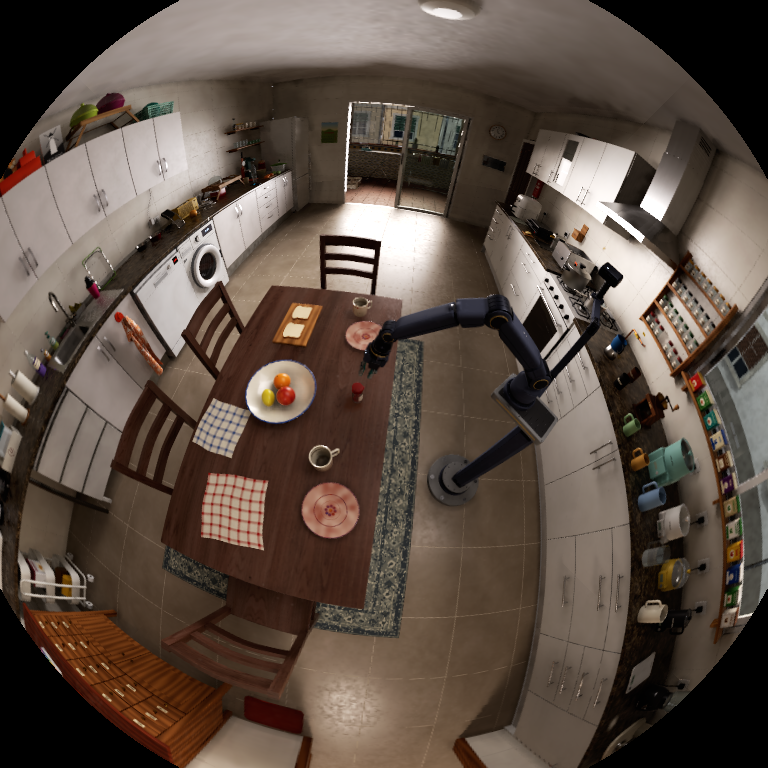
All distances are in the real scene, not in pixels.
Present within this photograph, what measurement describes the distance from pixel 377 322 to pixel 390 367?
0.296 m

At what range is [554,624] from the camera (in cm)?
85.5

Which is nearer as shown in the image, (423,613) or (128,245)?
(423,613)

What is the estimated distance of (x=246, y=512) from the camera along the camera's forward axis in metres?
0.772

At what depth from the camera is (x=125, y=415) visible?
137.6 centimetres

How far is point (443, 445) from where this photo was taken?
1803 millimetres

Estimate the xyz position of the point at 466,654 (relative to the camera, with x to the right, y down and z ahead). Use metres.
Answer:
(0.527, 1.728, 0.968)

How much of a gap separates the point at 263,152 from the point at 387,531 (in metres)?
5.402

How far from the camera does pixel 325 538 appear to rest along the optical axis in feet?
2.514

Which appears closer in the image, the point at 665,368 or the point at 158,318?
the point at 665,368

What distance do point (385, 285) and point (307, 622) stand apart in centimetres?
293.0

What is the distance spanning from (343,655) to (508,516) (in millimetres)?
1438

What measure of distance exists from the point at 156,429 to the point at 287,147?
453.8 centimetres

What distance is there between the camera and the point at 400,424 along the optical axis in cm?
185.9

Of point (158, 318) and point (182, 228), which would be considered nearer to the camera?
point (158, 318)

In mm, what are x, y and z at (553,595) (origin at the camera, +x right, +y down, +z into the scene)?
(1054, 1315, 1003)

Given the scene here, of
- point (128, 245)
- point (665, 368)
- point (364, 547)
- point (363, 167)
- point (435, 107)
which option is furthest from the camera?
point (363, 167)

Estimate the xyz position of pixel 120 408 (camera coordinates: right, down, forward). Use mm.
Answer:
(-2086, 194, 1317)

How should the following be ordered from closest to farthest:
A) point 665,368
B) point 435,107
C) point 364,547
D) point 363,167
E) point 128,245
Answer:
1. point 364,547
2. point 665,368
3. point 128,245
4. point 435,107
5. point 363,167

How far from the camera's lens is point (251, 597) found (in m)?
0.790

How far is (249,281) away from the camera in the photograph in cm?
264.6

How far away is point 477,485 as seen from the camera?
160.9 cm

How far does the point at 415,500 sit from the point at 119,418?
2366 millimetres
